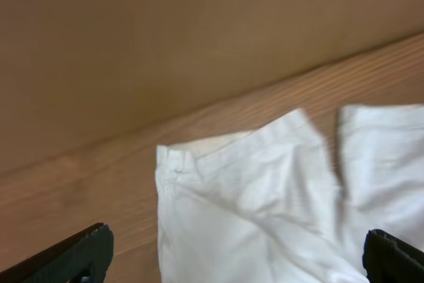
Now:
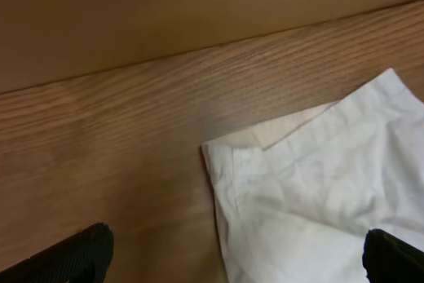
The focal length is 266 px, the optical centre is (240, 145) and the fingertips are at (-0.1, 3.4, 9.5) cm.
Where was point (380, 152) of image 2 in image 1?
[286, 168]
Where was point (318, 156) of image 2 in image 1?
[239, 165]
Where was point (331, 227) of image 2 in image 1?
[239, 216]
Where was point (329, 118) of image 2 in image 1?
[251, 140]
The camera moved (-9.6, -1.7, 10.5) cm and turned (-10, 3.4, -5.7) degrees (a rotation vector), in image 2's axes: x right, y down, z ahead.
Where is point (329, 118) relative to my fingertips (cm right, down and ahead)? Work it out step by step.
In image 1: (251, 140)
Lens distortion: small
With the camera's turn undone = (251, 140) rotated by (10, -3.4, 5.7) degrees = (238, 93)
Parallax in x = 238 - 329 = -91 px
Pixels from centre = 238 - 240 = -2 px
Depth = (focal length * move right - pixels from centre * move ahead) / parallax = (266 * (-9.6) - (-2) * 10.5) / (-91) = (-2553.6 - (-21)) / (-91) = -2532.6 / (-91) = 27.8 cm
Right of the camera = (x - centre x) * depth / focal length = (329 - 240) * 27.8 / 266 = 9.3 cm
Down from the camera = (y - centre y) * depth / focal length = (118 - 145) * 27.8 / 266 = -2.8 cm
Offset = (right, down, depth) - fingertips = (9.3, -2.8, 27.8) - (-0.1, 3.4, 9.5) = (9.4, -6.2, 18.3) cm
If I closed now, would that point be between the fingertips? no
